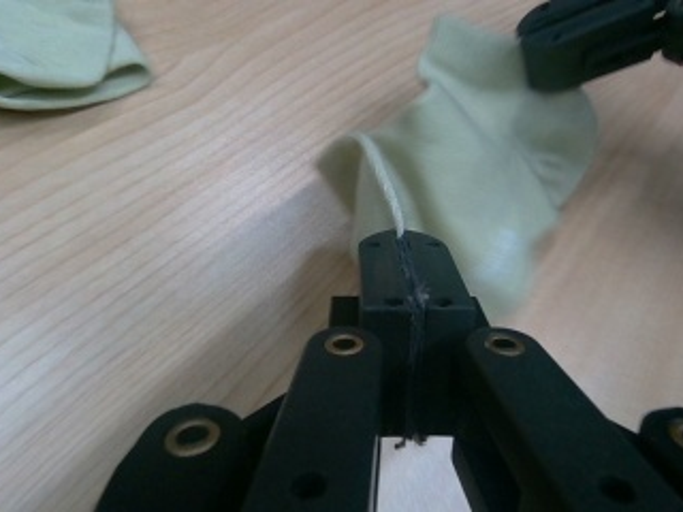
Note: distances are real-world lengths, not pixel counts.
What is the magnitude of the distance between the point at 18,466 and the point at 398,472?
0.327 feet

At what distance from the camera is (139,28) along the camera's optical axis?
0.20 metres

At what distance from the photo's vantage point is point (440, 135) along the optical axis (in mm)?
140

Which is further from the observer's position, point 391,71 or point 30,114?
point 391,71

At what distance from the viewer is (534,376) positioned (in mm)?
65

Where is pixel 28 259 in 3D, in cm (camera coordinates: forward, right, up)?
(14.2, -9.4, -0.1)

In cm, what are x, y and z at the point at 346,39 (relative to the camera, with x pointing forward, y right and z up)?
(23.4, 0.3, 11.0)

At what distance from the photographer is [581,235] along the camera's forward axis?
8.09 inches

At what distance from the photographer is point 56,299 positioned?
5.44 inches

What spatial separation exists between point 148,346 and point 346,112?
0.13 m

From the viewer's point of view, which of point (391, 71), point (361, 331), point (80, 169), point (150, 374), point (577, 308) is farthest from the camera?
point (391, 71)

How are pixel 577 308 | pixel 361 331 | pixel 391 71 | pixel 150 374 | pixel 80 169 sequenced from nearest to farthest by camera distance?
pixel 361 331, pixel 150 374, pixel 80 169, pixel 577 308, pixel 391 71

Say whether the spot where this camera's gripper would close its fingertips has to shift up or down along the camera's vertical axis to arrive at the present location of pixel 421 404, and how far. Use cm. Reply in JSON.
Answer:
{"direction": "down", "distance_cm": 1.9}

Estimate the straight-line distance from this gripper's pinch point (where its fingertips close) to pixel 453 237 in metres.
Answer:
0.04

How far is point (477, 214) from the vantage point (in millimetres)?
147

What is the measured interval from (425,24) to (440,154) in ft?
0.51

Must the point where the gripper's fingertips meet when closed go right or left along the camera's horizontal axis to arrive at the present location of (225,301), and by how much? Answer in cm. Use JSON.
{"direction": "left", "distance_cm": 5.0}

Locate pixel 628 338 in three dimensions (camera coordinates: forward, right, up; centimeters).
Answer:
(18.3, 11.6, -3.3)

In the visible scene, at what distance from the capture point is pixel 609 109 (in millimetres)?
264

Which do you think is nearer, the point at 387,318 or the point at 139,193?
the point at 387,318

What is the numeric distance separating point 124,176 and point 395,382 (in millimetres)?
129

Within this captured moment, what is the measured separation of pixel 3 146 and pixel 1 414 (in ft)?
0.30

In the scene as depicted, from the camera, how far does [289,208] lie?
17.4cm

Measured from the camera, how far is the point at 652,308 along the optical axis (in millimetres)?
194

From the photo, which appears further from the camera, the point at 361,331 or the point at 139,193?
the point at 139,193

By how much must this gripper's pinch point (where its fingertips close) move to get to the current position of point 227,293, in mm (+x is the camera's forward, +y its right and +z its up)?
(39, -50, -5)

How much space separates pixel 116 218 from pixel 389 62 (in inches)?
5.98
